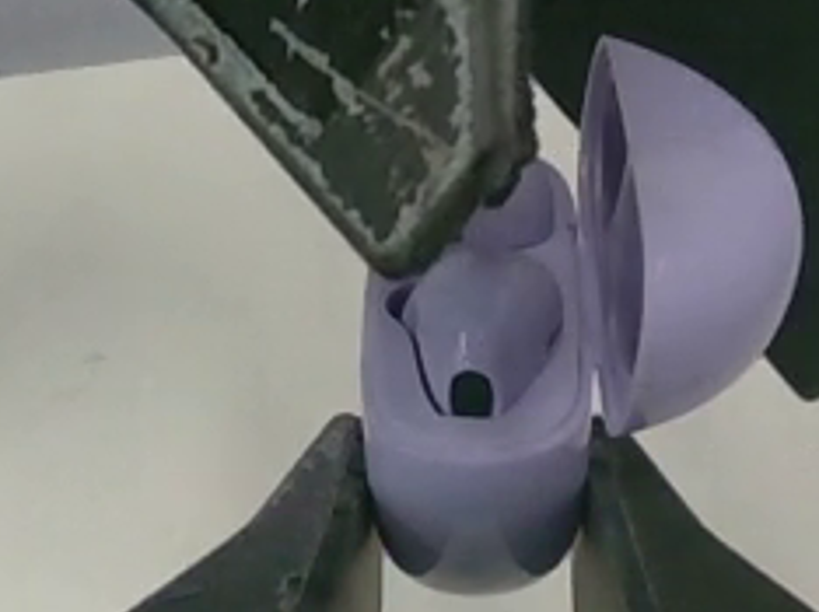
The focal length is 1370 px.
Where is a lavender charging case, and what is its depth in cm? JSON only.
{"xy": [635, 302], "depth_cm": 10.9}
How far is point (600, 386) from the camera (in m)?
0.118
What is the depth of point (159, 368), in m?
0.508
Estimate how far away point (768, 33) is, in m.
0.157
